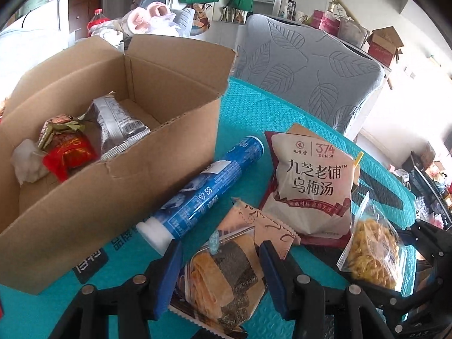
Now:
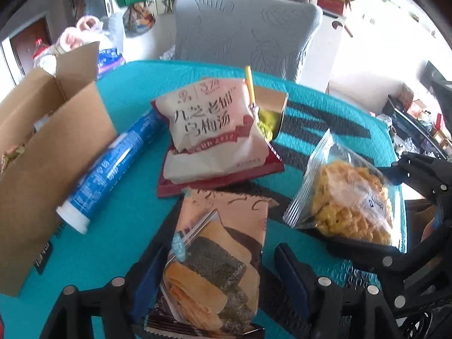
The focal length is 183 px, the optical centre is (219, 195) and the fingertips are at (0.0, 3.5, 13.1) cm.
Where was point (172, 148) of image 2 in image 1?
[273, 193]
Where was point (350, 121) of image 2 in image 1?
[391, 192]
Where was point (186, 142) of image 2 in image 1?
[289, 194]
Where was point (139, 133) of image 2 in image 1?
[241, 165]
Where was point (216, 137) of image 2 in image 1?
[314, 200]
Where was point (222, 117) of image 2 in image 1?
[326, 186]
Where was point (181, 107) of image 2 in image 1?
[295, 158]
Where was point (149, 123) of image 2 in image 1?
[249, 156]
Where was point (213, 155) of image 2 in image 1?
[307, 216]
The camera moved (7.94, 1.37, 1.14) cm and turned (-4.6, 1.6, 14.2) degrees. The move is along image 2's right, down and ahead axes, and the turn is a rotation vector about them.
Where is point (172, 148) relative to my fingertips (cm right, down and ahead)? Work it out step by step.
Match in image 1: (273, 193)
Lens distortion: small
Corrected for the turn = (273, 193) rotated by (4.6, -1.6, -14.2) degrees = (264, 166)
Parallax in x = 264 - 172 = 92 px
Pixels from centre = 264 - 219 = 45 px
Depth = (focal length × move right - pixels from centre × move ahead) / parallax = (183 × 7.94 - 45 × 1.14) / 92 = (1453.02 - 51.3) / 92 = 1401.72 / 92 = 15.2 cm
Right of the camera ≈ -4.1 cm
Down from the camera ≈ -4.1 cm
From the fingertips = (right, down, depth) - fingertips = (-4.1, -4.1, 15.2) - (0.0, 3.5, 13.1) = (-4.1, -7.6, 2.1) cm
Is that point where the fingertips would close? no
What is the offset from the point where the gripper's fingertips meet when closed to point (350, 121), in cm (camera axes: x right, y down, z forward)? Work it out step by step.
Match in image 1: (391, 192)
Lens distortion: too large to triangulate
Estimated depth ≈ 19.3 cm
Right of the camera ≈ 18.5 cm
Down from the camera ≈ -10.5 cm
From the fingertips = (right, down, depth) - fingertips = (18.5, -10.5, 19.3) - (0.0, 3.5, 13.1) = (18.5, -14.0, 6.2) cm
Is that point where the fingertips would close? no
